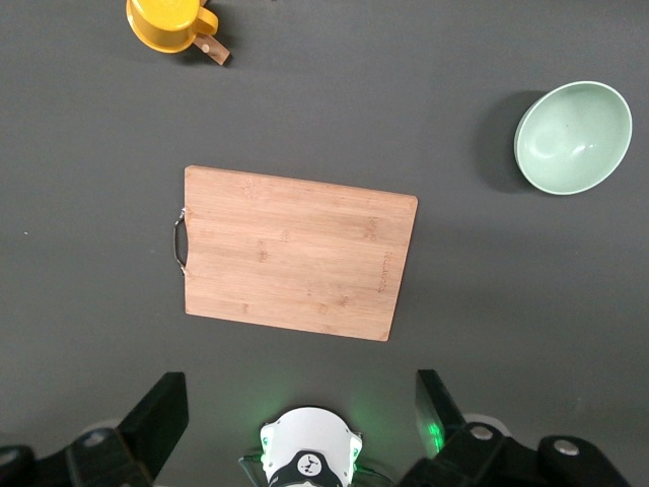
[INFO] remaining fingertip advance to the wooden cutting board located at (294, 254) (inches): 16.8
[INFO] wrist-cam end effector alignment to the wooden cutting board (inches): left 1.6, up 0.6
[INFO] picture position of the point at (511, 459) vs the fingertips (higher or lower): lower
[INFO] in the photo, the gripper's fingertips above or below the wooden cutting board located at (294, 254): below
